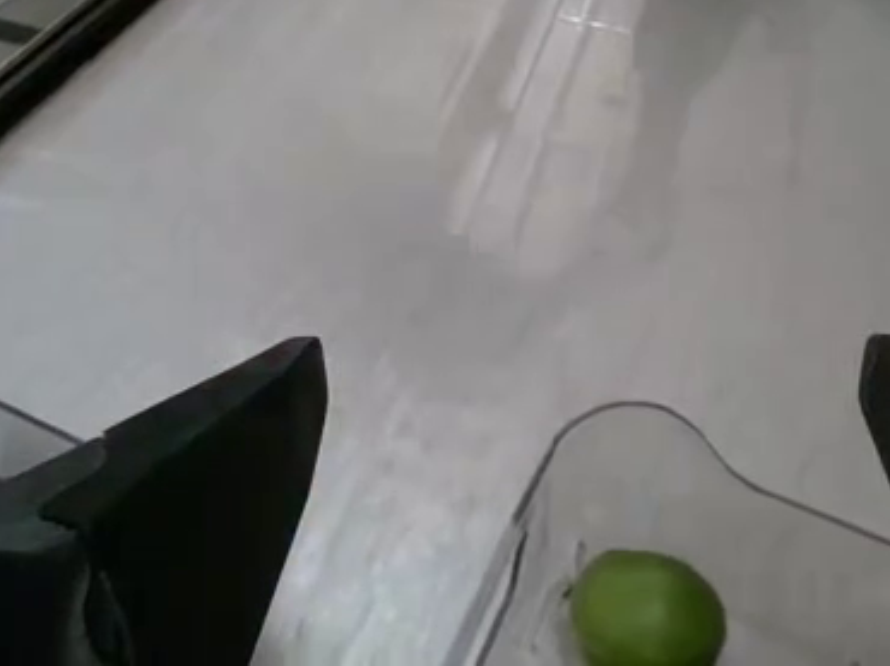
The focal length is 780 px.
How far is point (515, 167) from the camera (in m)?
0.457
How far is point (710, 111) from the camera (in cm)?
50.2
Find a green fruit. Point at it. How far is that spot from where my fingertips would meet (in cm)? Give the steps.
Where the fingertips would meet: pixel (594, 376), depth ≈ 11.0 cm
Green fruit: pixel (648, 607), depth ≈ 25.3 cm
Forward = object depth - fingertip depth = 25.3 - 11.0 = 14.3 cm
Right of the fingertips ≈ 3.1 cm
Down from the fingertips ≈ 10.1 cm
Distance = sqrt(forward^2 + right^2 + down^2) = sqrt(14.3^2 + 3.1^2 + 10.1^2) = 17.8 cm
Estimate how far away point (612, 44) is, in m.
0.542
